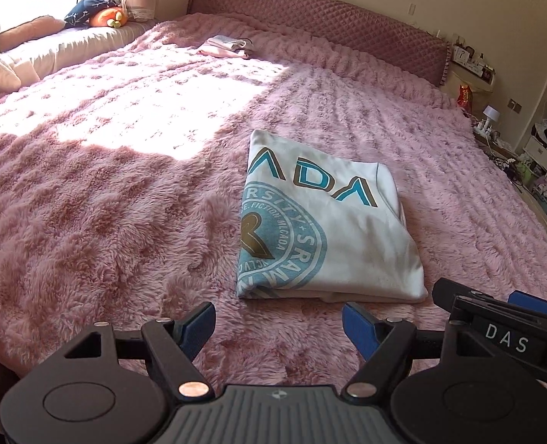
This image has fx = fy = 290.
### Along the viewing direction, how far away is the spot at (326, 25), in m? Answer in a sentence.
From the lens, the spot at (326, 25) is about 1.720 m away.

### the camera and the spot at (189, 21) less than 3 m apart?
yes

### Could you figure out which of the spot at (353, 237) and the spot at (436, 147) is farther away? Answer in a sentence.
Of the spot at (353, 237) and the spot at (436, 147), the one farther from the camera is the spot at (436, 147).

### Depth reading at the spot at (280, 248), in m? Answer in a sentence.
The distance between the lens and the spot at (280, 248) is 0.319 m.

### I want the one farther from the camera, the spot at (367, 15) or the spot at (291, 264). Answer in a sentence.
Of the two, the spot at (367, 15) and the spot at (291, 264), the farther is the spot at (367, 15).

